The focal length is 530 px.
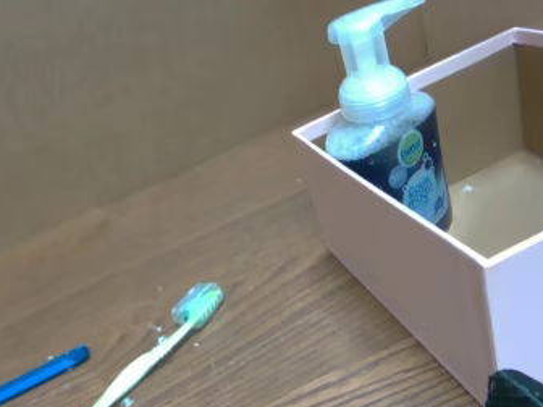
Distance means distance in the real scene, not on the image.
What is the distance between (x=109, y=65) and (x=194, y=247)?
0.742ft

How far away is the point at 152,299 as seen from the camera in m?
0.421

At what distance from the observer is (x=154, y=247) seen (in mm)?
490

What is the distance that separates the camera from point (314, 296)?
1.208 feet

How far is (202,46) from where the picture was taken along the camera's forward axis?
1.860ft

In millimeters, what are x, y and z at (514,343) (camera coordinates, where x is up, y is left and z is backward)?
(-59, -103, -230)

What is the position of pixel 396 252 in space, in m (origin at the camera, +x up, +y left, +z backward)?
(-0.026, -0.064, -0.279)

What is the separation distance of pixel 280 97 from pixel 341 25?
12.26 inches

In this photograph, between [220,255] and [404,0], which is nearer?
[404,0]

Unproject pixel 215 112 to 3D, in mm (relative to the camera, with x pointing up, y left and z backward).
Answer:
(106, 66, -605)

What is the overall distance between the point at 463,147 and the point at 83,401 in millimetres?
333

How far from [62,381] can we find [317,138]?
0.829 feet

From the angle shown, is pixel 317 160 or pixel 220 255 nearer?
pixel 317 160

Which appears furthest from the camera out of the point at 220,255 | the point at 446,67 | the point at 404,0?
the point at 220,255

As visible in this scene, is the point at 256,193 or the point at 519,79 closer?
the point at 519,79

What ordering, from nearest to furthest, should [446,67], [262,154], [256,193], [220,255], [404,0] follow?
[404,0] → [446,67] → [220,255] → [256,193] → [262,154]

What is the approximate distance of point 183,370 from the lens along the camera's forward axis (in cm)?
34.5

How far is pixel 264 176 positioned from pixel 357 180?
265mm

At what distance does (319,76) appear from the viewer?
62.6 centimetres

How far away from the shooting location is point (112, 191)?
606mm

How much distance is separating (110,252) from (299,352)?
25.4 cm

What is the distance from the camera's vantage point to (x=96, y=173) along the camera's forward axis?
59.0 cm

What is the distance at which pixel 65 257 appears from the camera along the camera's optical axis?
0.529 metres
